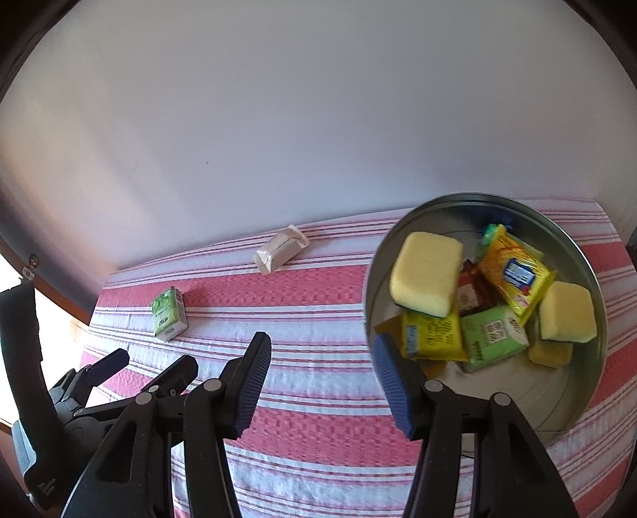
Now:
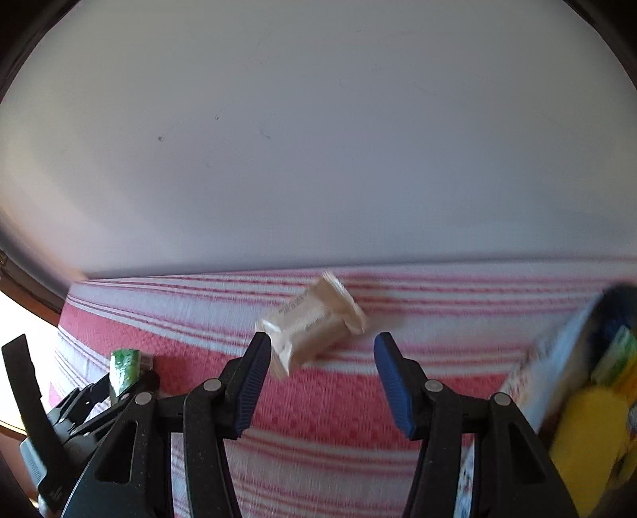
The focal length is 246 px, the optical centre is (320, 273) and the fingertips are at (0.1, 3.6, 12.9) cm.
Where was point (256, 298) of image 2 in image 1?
[254, 245]
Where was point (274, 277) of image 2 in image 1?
[264, 234]
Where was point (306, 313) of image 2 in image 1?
[278, 241]
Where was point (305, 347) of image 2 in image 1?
[278, 255]
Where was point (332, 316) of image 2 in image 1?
[291, 239]
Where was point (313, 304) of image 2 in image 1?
[281, 236]
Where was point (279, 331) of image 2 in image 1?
[265, 252]
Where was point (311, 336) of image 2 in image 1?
[280, 250]
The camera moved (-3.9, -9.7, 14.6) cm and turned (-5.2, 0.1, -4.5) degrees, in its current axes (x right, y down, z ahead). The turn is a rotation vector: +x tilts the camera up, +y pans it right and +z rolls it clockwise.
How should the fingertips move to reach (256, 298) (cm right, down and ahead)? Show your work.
In image 1: (254, 245)
Lens distortion: small
With the camera's turn undone = (254, 245) rotated by (5.2, -0.1, 4.5) degrees = (256, 217)
Disparity in y = 217 - 298 = -81 px
Pixels from centre = 217 - 273 = -56 px
Depth = (focal length · move down - pixels from centre · move ahead) / disparity = (246 · (-9.7) - (-56) · 14.6) / (-81) = (-2386.2 - (-817.6)) / (-81) = -1568.6 / (-81) = 19.4 cm
Right of the camera ≈ -5.2 cm
Down from the camera ≈ 2.0 cm
Offset = (right, down, depth) - fingertips = (-5.2, 2.0, 19.4) - (0.1, 3.6, 12.9) = (-5.3, -1.6, 6.5) cm
Between the fingers? no
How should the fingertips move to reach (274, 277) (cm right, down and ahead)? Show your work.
In image 1: (264, 234)
Lens distortion: small
With the camera's turn undone = (264, 234) rotated by (5.2, -0.1, 4.5) degrees = (267, 206)
Disparity in y = 206 - 277 = -71 px
Pixels from centre = 206 - 273 = -67 px
Depth = (focal length · move down - pixels from centre · move ahead) / disparity = (246 · (-9.7) - (-67) · 14.6) / (-71) = (-2386.2 - (-978.2)) / (-71) = -1408 / (-71) = 19.8 cm
Right of the camera = (x - centre x) · depth / focal length = (274 - 320) · 19.8 / 246 = -3.7 cm
Down from the camera = (y - centre y) · depth / focal length = (277 - 273) · 19.8 / 246 = 0.3 cm
Offset = (right, down, depth) - fingertips = (-3.7, 0.3, 19.8) - (0.1, 3.6, 12.9) = (-3.8, -3.3, 6.9) cm
Between the fingers? no
